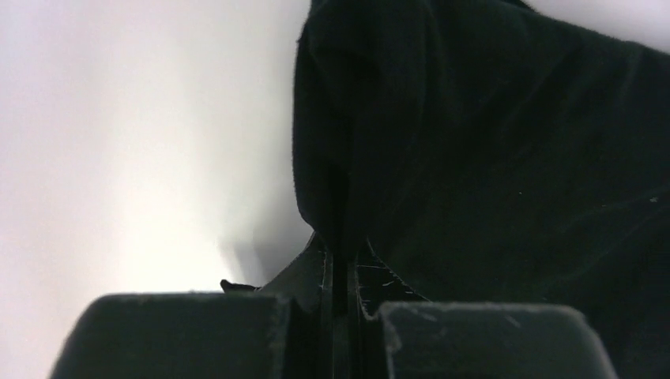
[INFO] the surface at (450, 137) vs the surface at (409, 257) farther: surface at (409, 257)
[INFO] measured depth of the surface at (325, 22) (mm): 135
[INFO] the surface at (546, 250) depth value (mm): 177
[INFO] distance to the surface at (142, 219) minus distance to the black t-shirt at (514, 158) (mm): 35
[INFO] depth at the surface at (654, 126) (mm): 148
[INFO] the surface at (517, 182) camera distance (mm): 165
